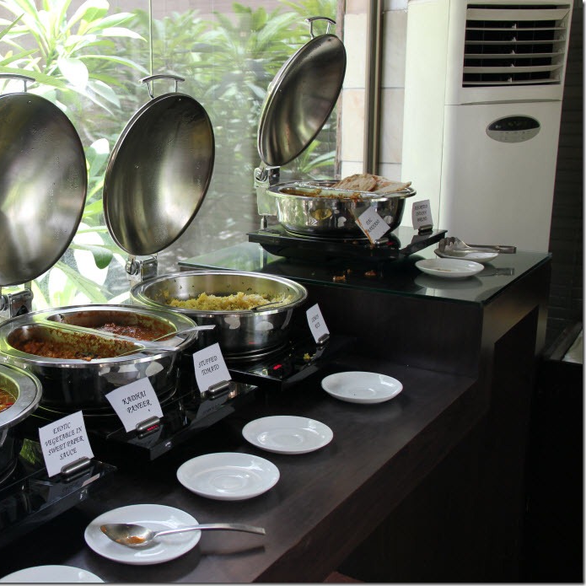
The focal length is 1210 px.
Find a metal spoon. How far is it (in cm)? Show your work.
Location: (148, 535)
Opposite edges: (104, 534), (262, 528)
Size in pixels = √((262 - 104)² + (534 - 528)²) = 158 px
True size ≈ 23.5 cm
Depth = focal length × true size / size in pixels = 1210 × 23.5 / 158 = 180.0 cm
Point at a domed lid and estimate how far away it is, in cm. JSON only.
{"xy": [13, 188], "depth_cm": 219.4}
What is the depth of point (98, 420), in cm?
204.7
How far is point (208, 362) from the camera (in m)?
2.20
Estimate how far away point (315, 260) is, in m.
2.93
